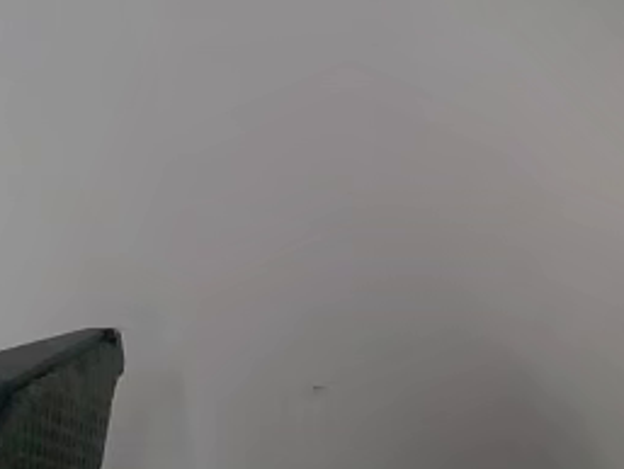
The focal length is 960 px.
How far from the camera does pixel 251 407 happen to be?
0.407 feet

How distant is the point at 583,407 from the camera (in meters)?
0.12

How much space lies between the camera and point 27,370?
8.1 centimetres

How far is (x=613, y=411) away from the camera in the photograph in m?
0.12

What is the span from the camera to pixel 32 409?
78 millimetres

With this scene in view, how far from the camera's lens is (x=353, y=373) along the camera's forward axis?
0.13 meters

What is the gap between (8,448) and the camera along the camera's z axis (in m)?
0.07
